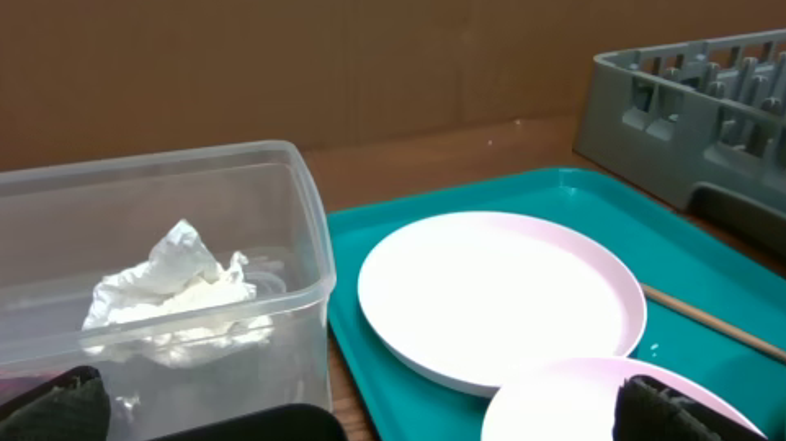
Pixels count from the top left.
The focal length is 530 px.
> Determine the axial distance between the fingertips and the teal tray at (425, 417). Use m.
roughly 0.140 metres
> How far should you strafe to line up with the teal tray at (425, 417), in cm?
3.4 centimetres right
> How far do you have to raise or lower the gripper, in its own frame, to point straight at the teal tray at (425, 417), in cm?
15.8 centimetres down
